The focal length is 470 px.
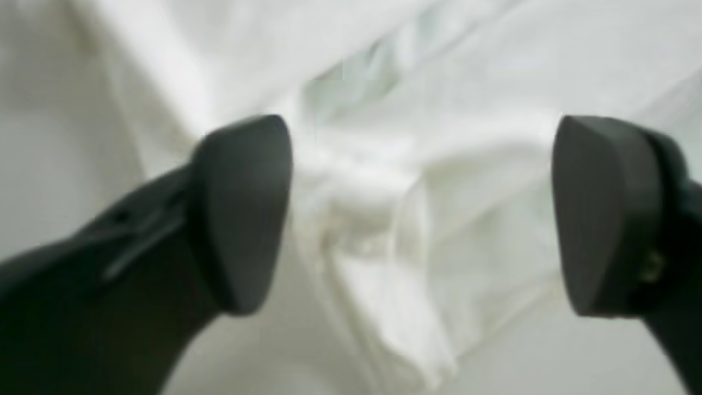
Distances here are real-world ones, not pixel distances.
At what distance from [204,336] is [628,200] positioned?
18.1 cm

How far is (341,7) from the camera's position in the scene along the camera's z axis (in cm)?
16.8

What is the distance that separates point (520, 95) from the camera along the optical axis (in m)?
0.164

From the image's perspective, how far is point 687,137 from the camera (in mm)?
160

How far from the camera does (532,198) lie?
0.564 ft

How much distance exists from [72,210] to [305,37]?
0.372ft

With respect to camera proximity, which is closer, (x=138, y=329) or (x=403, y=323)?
(x=138, y=329)

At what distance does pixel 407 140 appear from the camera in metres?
0.175

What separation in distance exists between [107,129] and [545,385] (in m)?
0.201

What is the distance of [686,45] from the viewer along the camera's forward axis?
0.150 m

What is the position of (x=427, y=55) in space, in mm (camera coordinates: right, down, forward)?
(28, -52, 167)

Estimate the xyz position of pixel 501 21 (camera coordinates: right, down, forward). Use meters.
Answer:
(0.055, -0.064, 0.160)

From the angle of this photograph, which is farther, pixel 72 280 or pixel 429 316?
pixel 429 316

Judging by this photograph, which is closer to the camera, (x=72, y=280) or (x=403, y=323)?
(x=72, y=280)

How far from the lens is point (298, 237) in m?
0.188

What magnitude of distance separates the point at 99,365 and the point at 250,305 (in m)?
0.028

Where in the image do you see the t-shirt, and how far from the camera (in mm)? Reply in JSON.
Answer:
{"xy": [391, 274], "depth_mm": 184}

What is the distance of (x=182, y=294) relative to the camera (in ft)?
0.278
